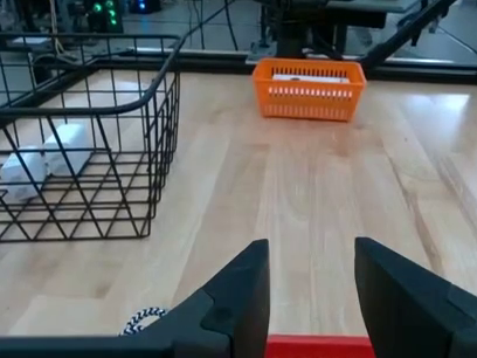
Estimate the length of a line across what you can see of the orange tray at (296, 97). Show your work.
True size ≈ 14.0 cm
Edge pixels: (255, 86), (360, 92)
Apparent size = √((360 − 255)² + (92 − 86)²) = 105 px
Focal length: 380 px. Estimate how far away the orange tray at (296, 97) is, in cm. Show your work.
Distance = focal length × true size ÷ apparent size = 380 × 14.0 ÷ 105 = 50.7 cm
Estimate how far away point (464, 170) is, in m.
0.422
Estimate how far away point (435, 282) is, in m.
0.076
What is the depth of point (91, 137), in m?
0.470
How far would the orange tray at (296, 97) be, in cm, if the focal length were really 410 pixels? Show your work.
Distance = focal length × true size ÷ apparent size = 410 × 14.0 ÷ 105 = 54.7 cm
